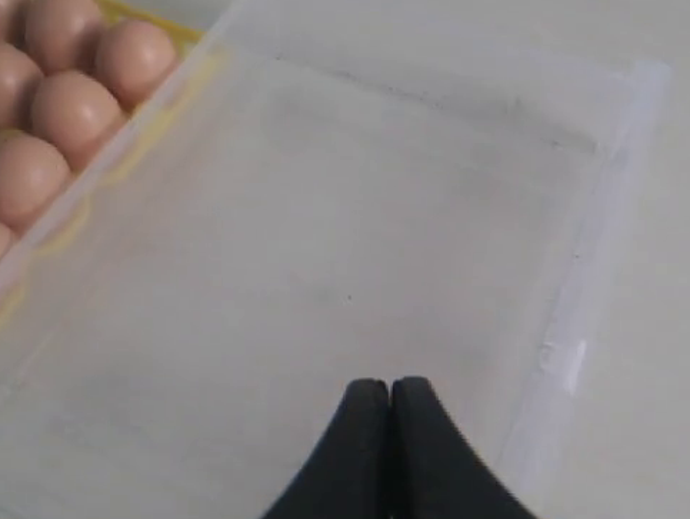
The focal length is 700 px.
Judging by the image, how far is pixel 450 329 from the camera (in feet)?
1.208

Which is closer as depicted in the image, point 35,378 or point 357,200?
point 35,378

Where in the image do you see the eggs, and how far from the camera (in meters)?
[69,113], 0.342 meters

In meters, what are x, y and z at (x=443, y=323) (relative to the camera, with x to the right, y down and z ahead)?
(0.052, 0.034, 0.369)

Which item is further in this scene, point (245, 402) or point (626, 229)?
point (626, 229)

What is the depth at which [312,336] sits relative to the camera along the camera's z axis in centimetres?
36.2

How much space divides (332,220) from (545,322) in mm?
130

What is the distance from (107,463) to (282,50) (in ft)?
0.890

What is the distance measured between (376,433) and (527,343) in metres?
0.285

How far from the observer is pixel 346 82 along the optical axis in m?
0.457

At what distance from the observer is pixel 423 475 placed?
0.282ft

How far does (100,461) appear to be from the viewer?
12.85 inches

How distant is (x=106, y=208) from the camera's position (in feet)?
1.226

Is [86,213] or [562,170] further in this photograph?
[562,170]

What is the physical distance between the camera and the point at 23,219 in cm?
32.5

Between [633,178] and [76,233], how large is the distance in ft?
1.056

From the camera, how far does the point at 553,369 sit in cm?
31.8

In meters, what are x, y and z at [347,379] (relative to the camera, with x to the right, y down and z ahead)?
(0.002, 0.059, 0.351)

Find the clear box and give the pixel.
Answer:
[326, 236]
